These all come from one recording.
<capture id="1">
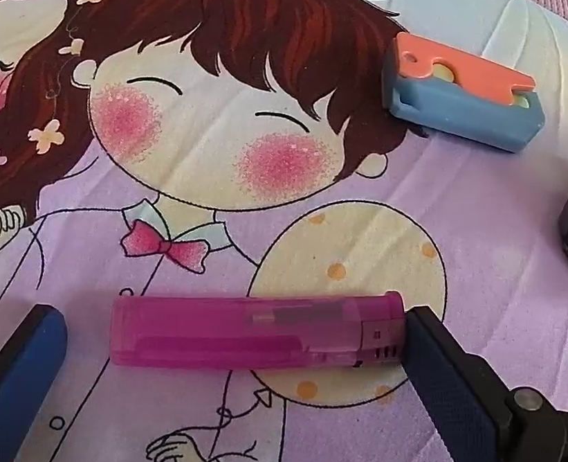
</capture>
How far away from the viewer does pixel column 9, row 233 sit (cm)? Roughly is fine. approx. 11 centimetres
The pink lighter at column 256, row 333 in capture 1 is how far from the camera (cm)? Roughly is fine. approx. 11 centimetres
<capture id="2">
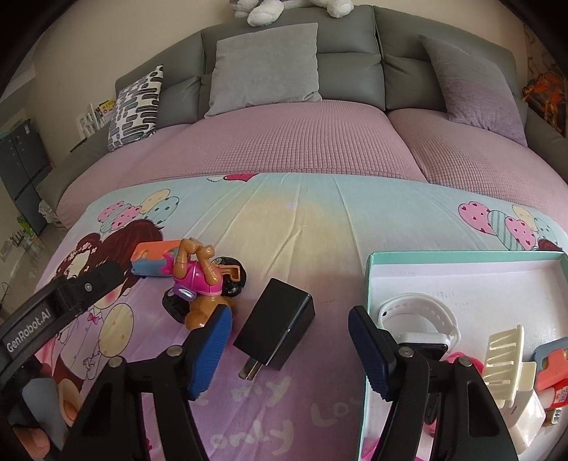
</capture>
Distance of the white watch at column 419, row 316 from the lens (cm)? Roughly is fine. approx. 14 centimetres
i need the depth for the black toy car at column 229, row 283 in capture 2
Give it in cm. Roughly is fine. approx. 16 centimetres
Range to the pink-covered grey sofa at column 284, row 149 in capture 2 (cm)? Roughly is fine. approx. 35 centimetres
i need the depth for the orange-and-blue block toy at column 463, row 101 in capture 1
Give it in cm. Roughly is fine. approx. 14 centimetres
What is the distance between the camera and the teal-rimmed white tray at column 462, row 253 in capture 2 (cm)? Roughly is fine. approx. 13 centimetres
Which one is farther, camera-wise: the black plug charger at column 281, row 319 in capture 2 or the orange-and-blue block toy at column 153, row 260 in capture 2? the orange-and-blue block toy
